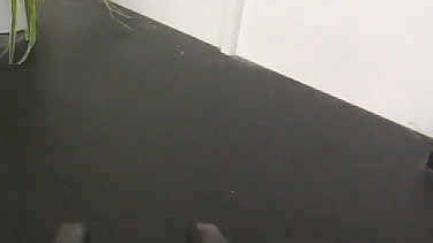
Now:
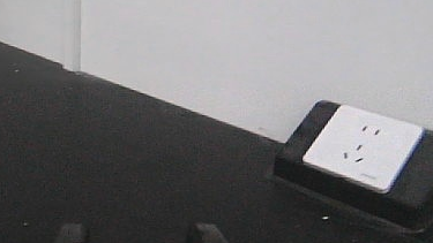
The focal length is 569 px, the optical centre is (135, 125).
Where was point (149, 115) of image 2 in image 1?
[308, 103]
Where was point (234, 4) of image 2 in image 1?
[400, 13]
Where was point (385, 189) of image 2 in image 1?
out of view
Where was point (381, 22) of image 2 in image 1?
out of view
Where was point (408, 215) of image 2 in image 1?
out of view
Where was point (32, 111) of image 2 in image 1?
[207, 92]
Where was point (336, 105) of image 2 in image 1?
out of view
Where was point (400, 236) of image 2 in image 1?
out of view
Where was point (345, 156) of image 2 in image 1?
out of view
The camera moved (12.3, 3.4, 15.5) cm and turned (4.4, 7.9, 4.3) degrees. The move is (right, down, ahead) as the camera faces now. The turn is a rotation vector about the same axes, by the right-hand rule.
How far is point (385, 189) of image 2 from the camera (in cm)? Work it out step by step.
Match in image 1: out of view, so can't triangulate
Depth by eye ≈ 53.0 cm
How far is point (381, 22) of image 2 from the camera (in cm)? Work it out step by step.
Match in image 1: out of view, so can't triangulate
Depth by eye ≈ 58.6 cm
